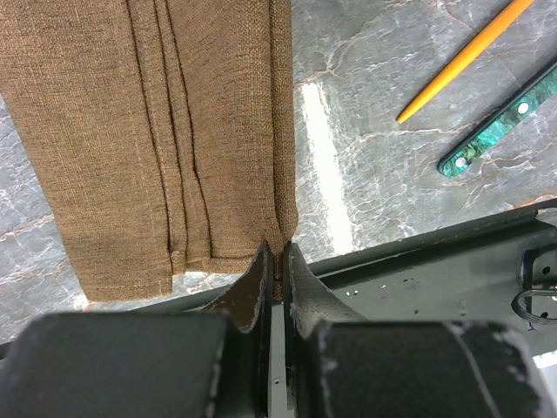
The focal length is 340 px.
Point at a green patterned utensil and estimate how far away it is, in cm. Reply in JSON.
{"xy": [540, 89], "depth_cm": 19.8}
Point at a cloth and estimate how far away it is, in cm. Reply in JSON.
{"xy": [150, 106], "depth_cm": 17.2}
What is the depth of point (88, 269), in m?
0.195
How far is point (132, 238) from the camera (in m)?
0.191
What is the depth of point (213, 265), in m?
0.192
